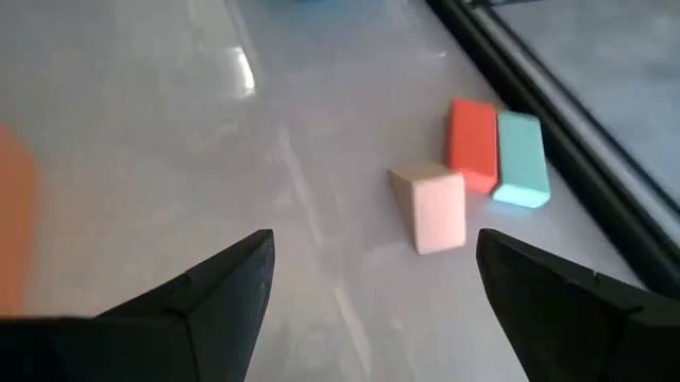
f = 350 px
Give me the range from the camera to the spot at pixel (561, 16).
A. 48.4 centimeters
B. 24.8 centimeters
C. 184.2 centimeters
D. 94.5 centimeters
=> C
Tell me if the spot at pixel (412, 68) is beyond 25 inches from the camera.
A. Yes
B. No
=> B
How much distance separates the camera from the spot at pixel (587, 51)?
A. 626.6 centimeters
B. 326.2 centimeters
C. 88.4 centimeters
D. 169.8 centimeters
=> D
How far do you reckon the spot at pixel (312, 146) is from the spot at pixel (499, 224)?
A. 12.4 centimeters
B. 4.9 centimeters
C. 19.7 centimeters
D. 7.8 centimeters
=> A
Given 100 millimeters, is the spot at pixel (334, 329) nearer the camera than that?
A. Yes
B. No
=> B
